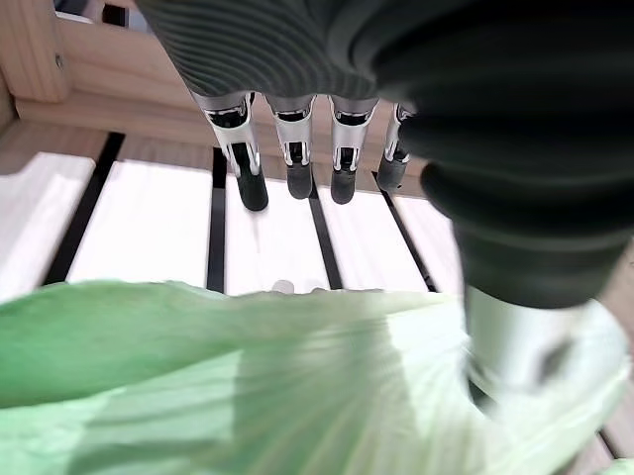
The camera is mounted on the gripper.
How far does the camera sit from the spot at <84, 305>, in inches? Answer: 5.6in
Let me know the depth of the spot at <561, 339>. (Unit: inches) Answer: 2.7in
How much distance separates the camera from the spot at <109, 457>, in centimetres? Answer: 11.8cm
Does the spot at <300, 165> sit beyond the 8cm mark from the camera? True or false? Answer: true
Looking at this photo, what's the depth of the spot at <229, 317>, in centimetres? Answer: 16.1cm
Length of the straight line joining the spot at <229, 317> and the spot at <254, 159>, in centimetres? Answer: 8.0cm
